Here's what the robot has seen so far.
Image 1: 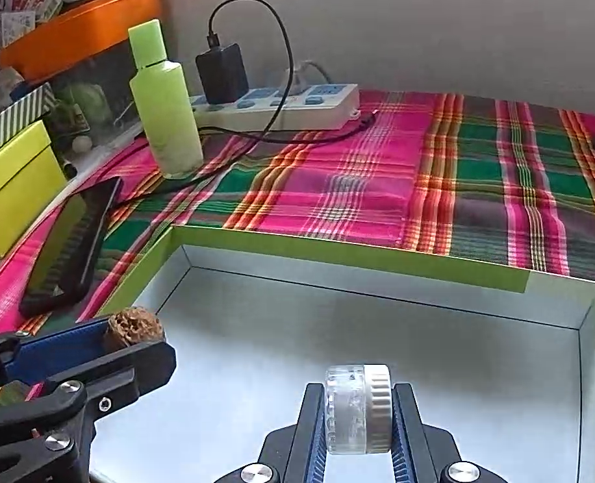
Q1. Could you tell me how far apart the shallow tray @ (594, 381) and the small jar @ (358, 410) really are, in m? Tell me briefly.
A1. Approximately 0.110 metres.

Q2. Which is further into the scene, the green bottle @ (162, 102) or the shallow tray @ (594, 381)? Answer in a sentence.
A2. The green bottle is farther.

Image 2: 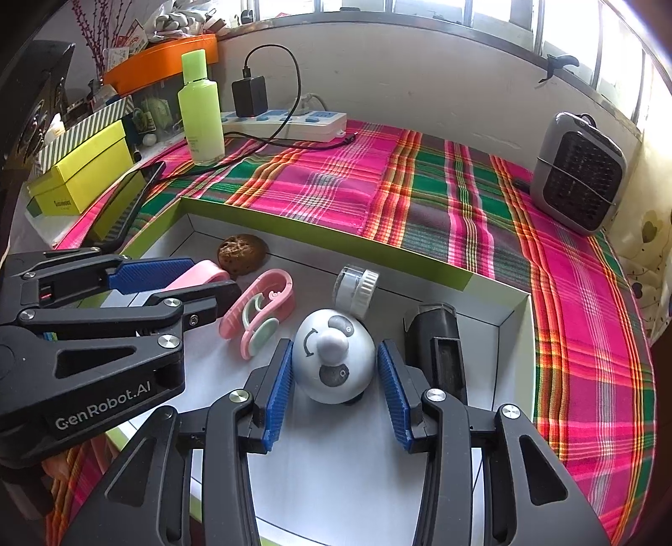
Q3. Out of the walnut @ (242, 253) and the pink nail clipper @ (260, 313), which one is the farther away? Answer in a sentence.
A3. The walnut, it's more distant.

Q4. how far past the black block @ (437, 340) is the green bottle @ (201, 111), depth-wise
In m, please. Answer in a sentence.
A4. The green bottle @ (201, 111) is farther by 0.115 metres.

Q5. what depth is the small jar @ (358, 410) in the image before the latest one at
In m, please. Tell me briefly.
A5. Looks like 0.101 metres.

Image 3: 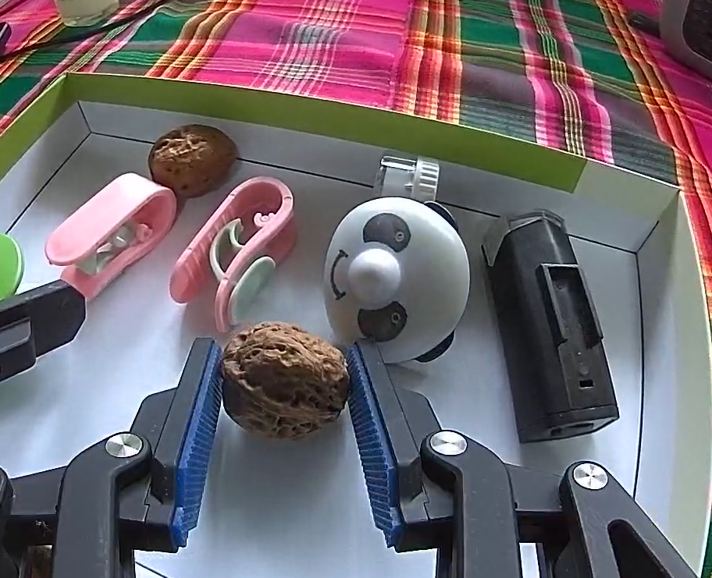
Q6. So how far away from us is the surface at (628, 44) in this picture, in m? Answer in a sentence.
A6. The surface at (628, 44) sits about 0.257 metres away.

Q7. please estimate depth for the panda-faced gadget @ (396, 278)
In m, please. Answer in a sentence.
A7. The panda-faced gadget @ (396, 278) sits about 0.123 metres away.

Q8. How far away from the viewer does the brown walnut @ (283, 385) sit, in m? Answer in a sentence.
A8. I'd say 0.104 metres.

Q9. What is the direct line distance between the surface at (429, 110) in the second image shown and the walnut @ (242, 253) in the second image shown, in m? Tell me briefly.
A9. 0.442 metres or so.

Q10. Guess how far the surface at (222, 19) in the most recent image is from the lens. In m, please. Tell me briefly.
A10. 0.237 metres, roughly.

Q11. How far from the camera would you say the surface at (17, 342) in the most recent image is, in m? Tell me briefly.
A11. Roughly 0.092 metres from the viewpoint.

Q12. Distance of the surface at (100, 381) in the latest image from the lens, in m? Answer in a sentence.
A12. I'd estimate 0.127 metres.

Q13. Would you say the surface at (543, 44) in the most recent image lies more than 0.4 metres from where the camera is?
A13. No.

